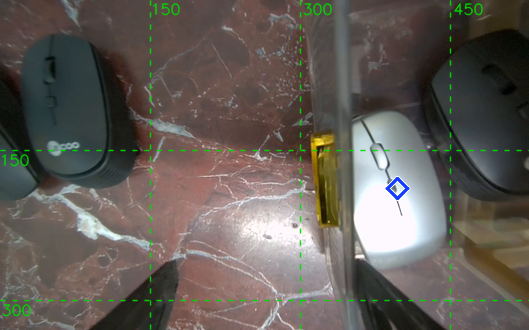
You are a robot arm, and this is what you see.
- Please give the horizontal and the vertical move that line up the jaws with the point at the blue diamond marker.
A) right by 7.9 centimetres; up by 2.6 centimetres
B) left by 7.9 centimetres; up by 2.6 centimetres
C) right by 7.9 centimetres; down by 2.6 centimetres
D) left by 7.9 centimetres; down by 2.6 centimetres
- A
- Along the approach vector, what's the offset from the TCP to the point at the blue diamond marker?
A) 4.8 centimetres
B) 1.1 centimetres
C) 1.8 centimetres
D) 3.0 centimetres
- D
